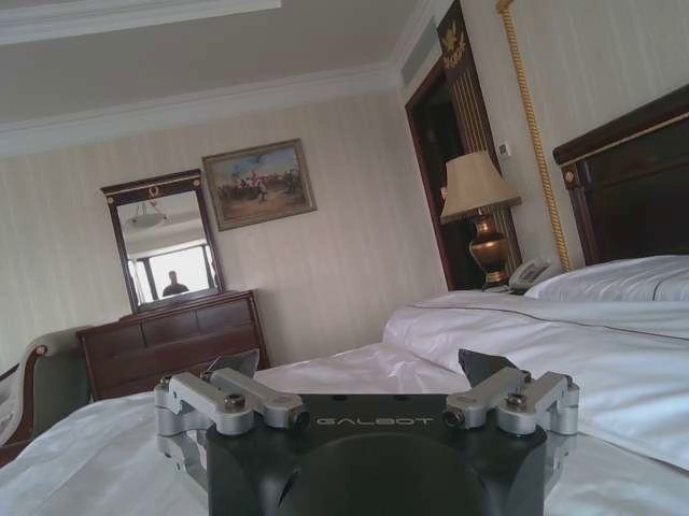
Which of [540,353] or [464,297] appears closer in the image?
[540,353]

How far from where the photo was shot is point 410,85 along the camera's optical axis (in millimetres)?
3398

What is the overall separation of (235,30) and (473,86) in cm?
151.6

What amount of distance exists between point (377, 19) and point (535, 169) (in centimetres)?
163.2

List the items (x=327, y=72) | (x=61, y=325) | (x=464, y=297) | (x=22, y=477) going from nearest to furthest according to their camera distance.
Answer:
(x=22, y=477) → (x=464, y=297) → (x=61, y=325) → (x=327, y=72)

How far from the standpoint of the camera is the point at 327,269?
3.46 metres

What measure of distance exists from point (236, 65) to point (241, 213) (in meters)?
1.09

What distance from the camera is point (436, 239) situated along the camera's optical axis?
357.5 cm

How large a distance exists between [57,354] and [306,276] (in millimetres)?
1755

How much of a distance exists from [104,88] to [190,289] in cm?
154.6

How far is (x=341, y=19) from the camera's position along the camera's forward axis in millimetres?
2817

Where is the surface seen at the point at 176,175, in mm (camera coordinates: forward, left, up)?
(3245, 1266, 665)

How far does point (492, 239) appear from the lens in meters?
2.25

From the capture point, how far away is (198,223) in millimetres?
3287

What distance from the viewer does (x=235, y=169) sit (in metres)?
3.38

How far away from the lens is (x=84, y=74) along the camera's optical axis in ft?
8.86

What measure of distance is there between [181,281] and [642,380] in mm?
3171

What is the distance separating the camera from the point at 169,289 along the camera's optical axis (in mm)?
3229

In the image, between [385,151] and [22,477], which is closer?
[22,477]

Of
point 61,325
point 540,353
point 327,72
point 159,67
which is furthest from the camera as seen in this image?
point 327,72

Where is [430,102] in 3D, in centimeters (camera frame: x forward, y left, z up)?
(339.2, -72.6, 128.7)

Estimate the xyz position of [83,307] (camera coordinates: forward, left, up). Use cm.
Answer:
(316.6, 194.1, -35.1)

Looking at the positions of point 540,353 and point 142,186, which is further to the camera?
point 142,186
